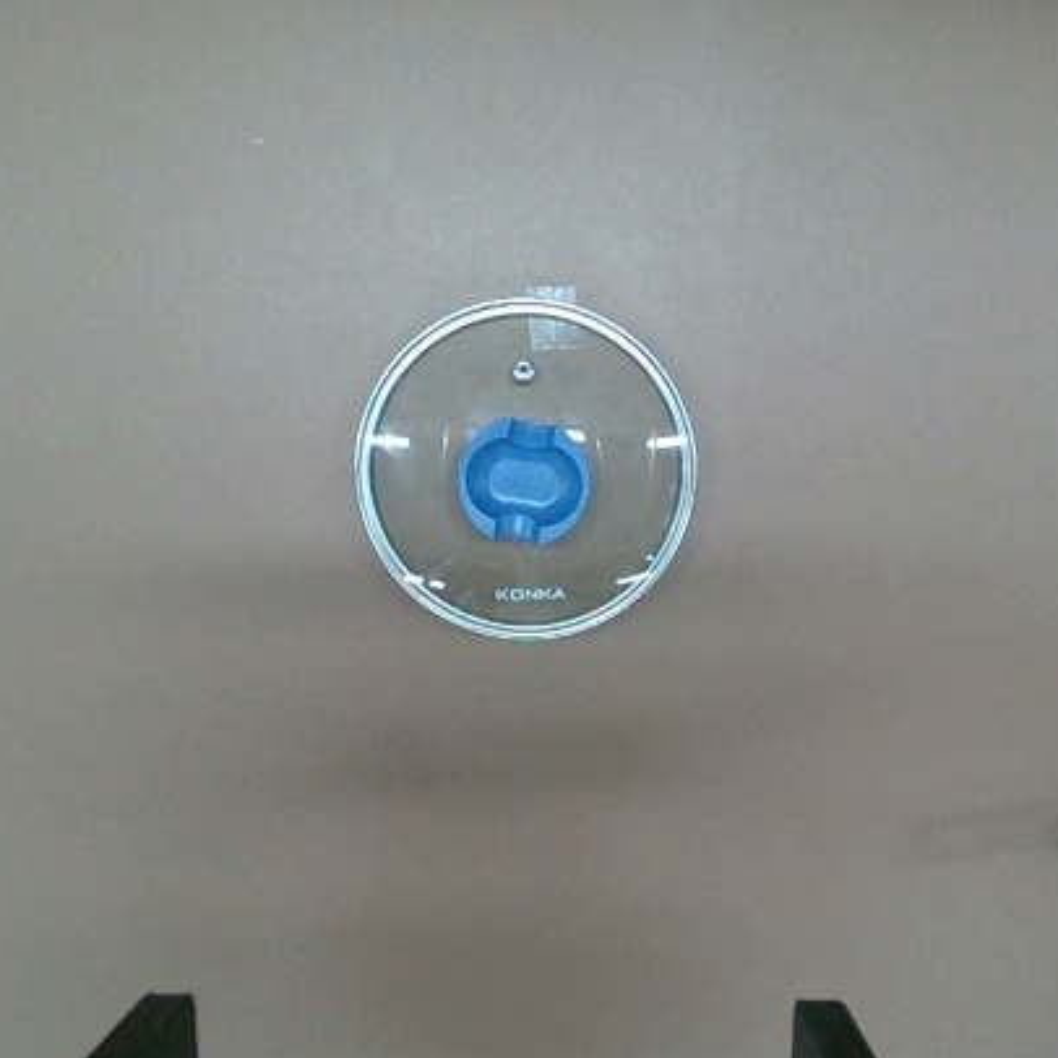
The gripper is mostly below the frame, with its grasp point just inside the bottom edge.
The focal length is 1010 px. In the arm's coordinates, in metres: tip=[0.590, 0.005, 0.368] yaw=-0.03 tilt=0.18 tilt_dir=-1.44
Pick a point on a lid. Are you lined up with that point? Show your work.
Lid: at (522, 436)
Going straight down, the gripper lands at: (521, 568)
Offset right in the picture ≈ 0.003 m
Offset up in the picture ≈ 0.067 m
Picture right, in the arm's axes = (cos(yaw), sin(yaw)) = (cos(-0.03), sin(-0.03)) = (1.000, -0.030)
Picture up, in the arm's axes = (-sin(yaw), cos(yaw)) = (0.030, 1.000)
Move = offset right · picture right + offset up · picture up = 0.003 · (1.000, -0.030) + 0.067 · (0.030, 1.000) = (0.005, 0.067) m
Target = tip + move = (0.590, 0.005) + (0.005, 0.067) = (0.595, 0.072) m
Length of the move = √(0.005² + 0.067²) = 0.067 m
Lined up (within 0.02 m)? 0.067 ≥ 0.02, so no
